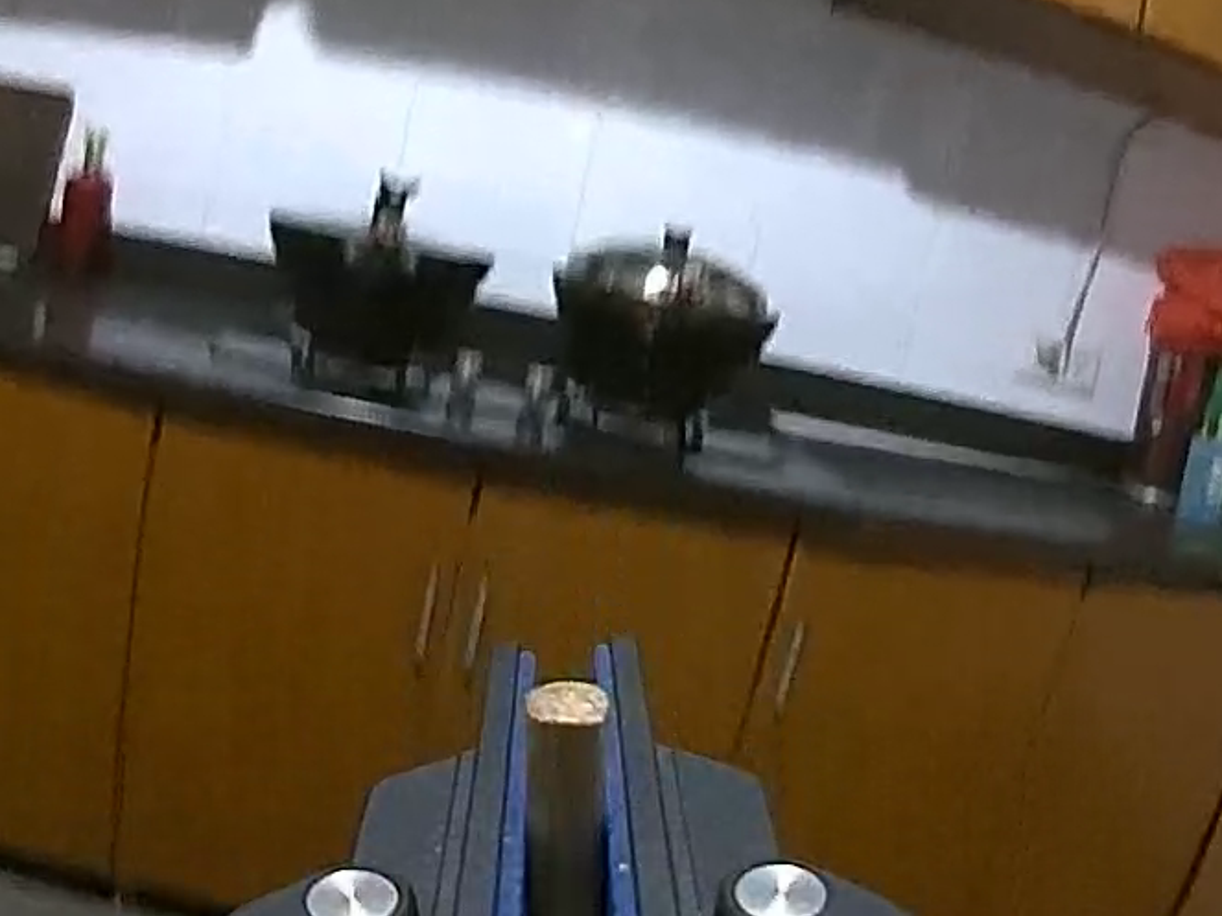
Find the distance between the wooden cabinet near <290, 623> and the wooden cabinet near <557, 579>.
That's roughly 324 mm.
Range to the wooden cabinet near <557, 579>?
The camera is 1326 mm from the wooden cabinet near <557, 579>.
